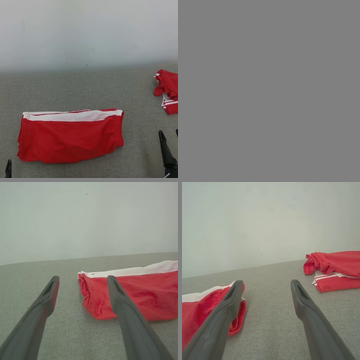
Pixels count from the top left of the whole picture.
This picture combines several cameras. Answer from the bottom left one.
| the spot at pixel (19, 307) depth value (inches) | 9.1 |
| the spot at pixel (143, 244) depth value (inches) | 26.7 |
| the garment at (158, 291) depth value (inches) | 8.6 |
